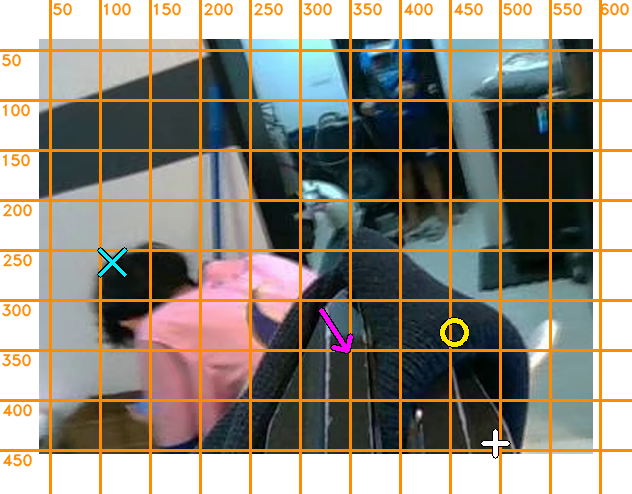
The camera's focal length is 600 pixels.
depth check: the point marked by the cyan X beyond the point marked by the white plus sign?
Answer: Yes.
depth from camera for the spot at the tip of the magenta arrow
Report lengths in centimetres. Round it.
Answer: 8 centimetres.
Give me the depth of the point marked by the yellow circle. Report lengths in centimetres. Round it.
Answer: 8 centimetres.
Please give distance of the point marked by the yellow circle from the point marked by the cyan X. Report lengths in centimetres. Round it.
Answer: 106 centimetres.
